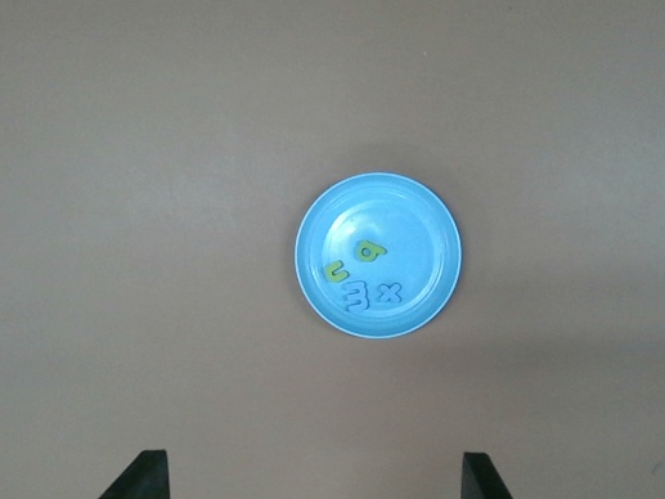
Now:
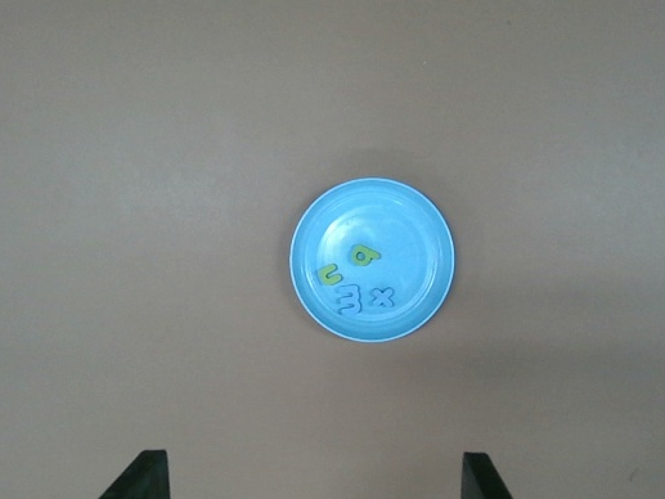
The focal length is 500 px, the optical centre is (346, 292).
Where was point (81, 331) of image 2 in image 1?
[94, 334]
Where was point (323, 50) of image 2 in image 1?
[322, 46]
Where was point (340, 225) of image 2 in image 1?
[344, 222]
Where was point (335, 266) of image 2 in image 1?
[340, 263]
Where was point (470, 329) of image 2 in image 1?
[480, 323]
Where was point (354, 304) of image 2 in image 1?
[361, 300]
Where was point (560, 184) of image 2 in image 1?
[569, 171]
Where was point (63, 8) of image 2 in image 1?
[66, 17]
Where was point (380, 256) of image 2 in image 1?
[385, 251]
